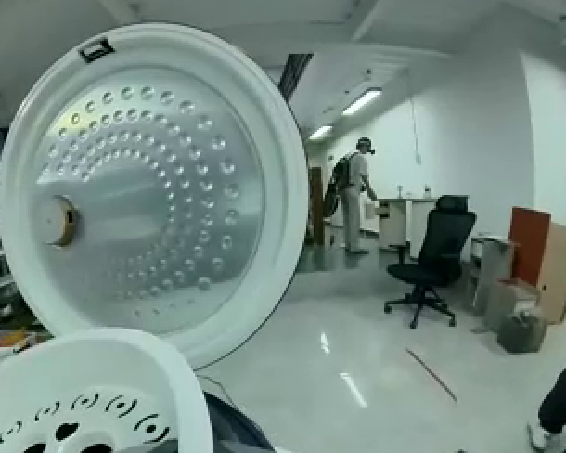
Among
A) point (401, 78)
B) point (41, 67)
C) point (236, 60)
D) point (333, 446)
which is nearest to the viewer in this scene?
point (236, 60)

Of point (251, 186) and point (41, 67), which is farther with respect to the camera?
point (41, 67)

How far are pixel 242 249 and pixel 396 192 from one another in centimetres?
464.9

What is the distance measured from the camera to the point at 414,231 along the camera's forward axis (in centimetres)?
375.6

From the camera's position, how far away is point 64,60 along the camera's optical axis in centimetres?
17.4

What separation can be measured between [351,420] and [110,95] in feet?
5.373

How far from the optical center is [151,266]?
19.1cm

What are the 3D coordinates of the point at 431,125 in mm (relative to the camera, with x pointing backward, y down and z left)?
(-3673, -1324, -1904)

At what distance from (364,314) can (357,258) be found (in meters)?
1.386

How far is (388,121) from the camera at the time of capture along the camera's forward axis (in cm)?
452.0

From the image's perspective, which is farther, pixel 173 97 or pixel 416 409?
pixel 416 409

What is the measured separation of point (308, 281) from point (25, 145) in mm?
3194

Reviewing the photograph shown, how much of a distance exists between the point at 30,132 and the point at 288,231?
22.8 centimetres

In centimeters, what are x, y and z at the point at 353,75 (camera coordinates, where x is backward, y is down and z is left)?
(-421.3, -220.4, -108.6)

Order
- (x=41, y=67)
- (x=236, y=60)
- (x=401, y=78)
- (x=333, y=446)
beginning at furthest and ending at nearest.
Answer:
(x=401, y=78), (x=41, y=67), (x=333, y=446), (x=236, y=60)

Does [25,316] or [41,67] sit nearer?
[25,316]

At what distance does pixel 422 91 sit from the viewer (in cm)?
374.6

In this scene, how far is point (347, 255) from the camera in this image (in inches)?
161.15

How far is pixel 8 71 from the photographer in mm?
1955

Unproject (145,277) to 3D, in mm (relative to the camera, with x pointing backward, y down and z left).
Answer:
(-192, 35, 102)

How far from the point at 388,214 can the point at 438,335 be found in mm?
2204

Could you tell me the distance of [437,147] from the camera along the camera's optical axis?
3623 mm

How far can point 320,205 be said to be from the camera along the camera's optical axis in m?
4.847
